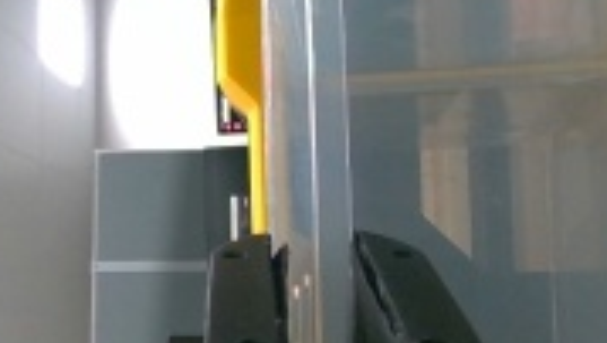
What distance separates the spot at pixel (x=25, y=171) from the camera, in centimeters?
303.2

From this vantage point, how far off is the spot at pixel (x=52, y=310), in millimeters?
3089

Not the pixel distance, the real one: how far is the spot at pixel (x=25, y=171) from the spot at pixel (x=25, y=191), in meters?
0.088

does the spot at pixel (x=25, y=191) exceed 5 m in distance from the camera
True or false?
False

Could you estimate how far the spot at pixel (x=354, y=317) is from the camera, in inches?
3.6

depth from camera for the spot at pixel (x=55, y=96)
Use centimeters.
335.2

